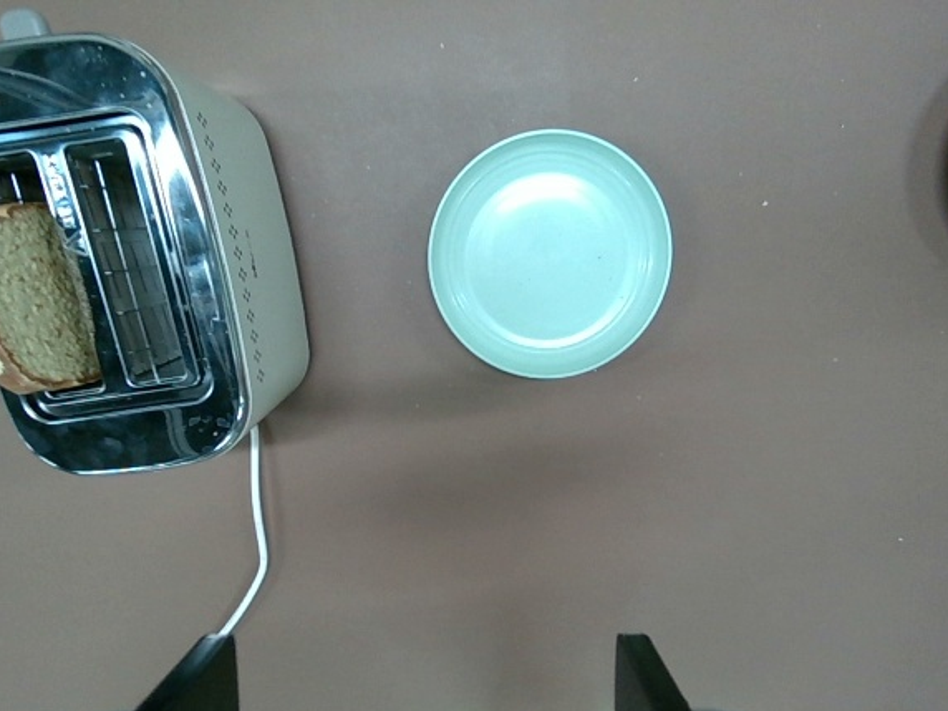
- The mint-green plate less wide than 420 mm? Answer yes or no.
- yes
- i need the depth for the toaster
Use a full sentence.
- The toaster lies at roughly 354 mm from the camera.
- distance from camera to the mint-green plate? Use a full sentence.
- In this image, the depth of the mint-green plate is roughly 534 mm.
